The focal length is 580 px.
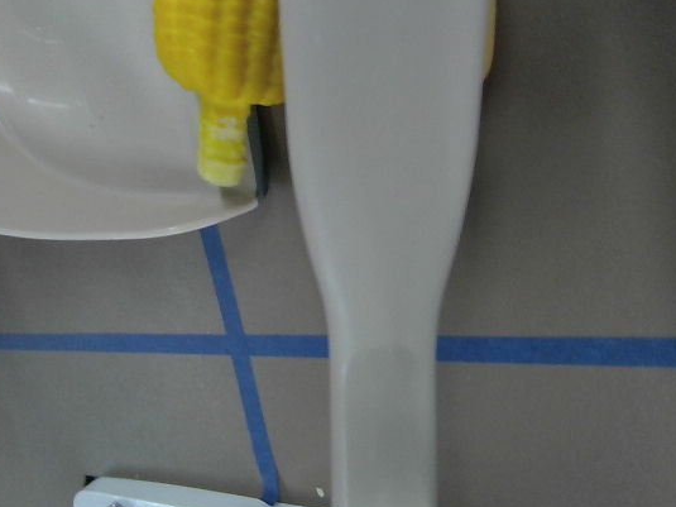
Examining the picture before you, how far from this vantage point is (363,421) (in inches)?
4.81

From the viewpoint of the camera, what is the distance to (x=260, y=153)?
0.722ft

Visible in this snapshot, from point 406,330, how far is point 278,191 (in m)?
0.12

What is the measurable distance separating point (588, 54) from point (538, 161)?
3.3 cm

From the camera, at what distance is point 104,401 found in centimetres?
31.0

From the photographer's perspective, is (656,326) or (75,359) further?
(75,359)

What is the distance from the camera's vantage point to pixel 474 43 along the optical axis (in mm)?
112

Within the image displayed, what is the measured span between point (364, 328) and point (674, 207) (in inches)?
4.23

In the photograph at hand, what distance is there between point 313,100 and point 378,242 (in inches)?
1.19

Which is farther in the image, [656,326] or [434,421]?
[656,326]

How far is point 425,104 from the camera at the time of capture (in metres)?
0.11

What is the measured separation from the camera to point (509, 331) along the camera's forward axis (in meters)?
0.20

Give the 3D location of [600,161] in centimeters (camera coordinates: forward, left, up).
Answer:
(17.3, -7.8, 2.7)

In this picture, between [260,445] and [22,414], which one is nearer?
[260,445]

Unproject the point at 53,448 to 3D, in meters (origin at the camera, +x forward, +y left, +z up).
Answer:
(0.344, 0.167, -0.114)

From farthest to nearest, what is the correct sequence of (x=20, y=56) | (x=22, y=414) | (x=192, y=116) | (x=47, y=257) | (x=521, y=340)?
(x=22, y=414)
(x=47, y=257)
(x=20, y=56)
(x=192, y=116)
(x=521, y=340)

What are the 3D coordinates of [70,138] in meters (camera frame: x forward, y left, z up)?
(0.258, 0.119, 0.051)

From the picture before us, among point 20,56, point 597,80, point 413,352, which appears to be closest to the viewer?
point 413,352

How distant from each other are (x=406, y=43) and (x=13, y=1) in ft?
0.73

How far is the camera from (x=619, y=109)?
0.17 meters

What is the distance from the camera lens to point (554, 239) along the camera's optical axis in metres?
0.19

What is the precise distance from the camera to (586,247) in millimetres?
182

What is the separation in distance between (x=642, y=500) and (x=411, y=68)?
0.17m
